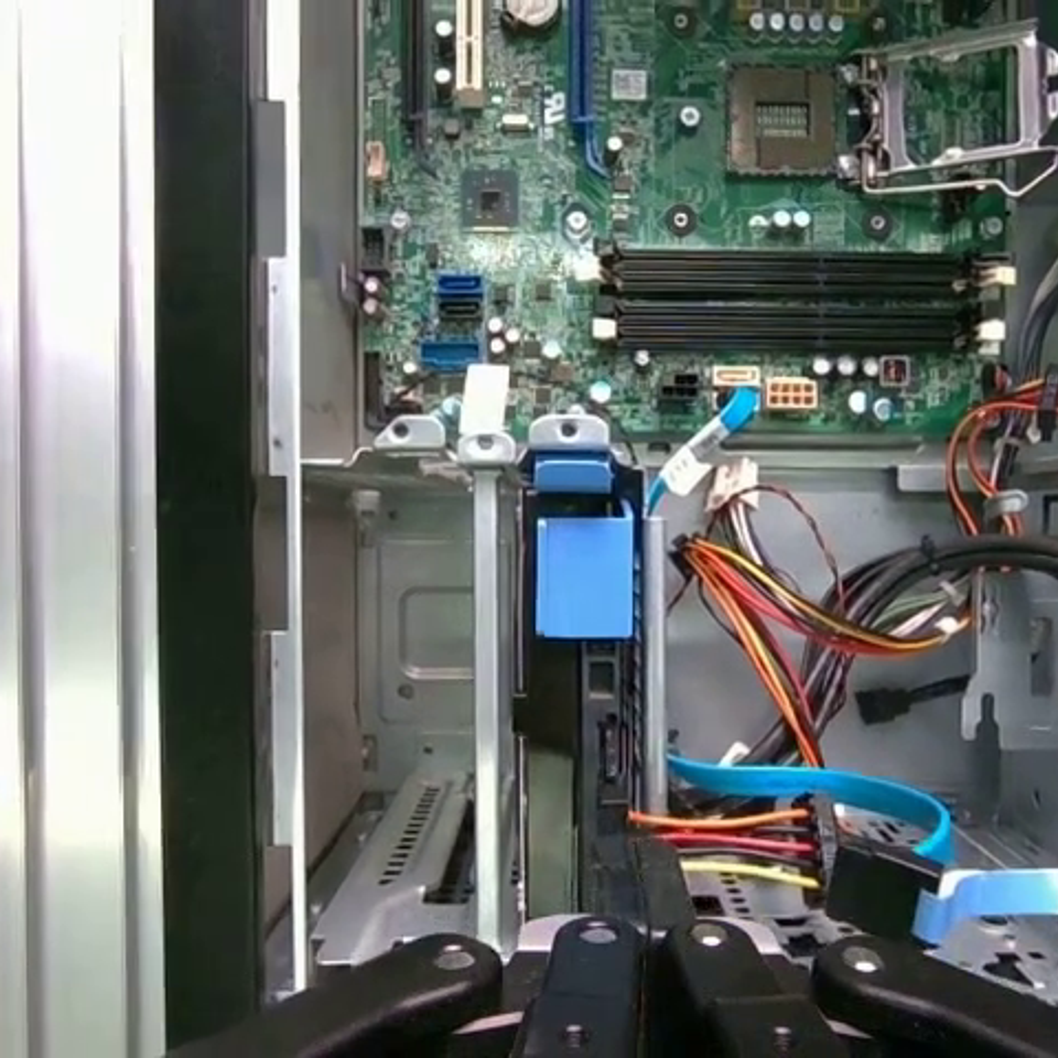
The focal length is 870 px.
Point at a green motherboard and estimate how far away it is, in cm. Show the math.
Pixel: (607, 199)
Edges: (364, 219), (1006, 219)
Size in the image = 1006 - 364 = 642 px
Physical size ≈ 24.1 cm
Distance from the camera = focal length × physical size / size in the image = 870 × 24.1 / 642 = 32.7 cm
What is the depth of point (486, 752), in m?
0.192
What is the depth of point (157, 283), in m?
0.169
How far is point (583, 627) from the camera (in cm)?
18.8
